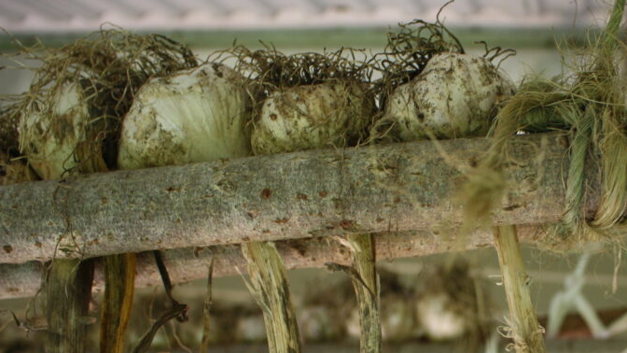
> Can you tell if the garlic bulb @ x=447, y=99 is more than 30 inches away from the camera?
No.
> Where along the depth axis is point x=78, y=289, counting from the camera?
Roughly 37 centimeters.
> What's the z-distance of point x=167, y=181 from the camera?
Point x=167, y=181 sits about 33 centimeters away.
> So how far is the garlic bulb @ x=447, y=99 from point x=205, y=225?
Close to 11 centimeters.
